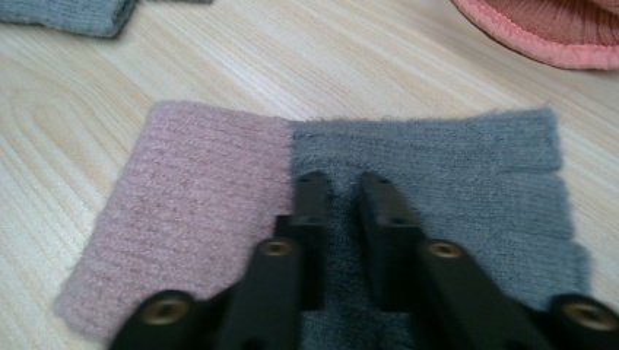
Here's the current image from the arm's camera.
What's the z-distance of the spot at pixel column 591, row 38 from the camera?
5.2 in, roughly.
Is the spot at pixel column 75, row 225 further away from the camera than the spot at pixel column 466, row 67?
no
Please compute the straight-line distance between the spot at pixel column 283, row 209 and the spot at pixel column 332, row 324.
approx 1.4 in
please estimate depth for the spot at pixel column 272, row 92
Maybe 5.3 in.
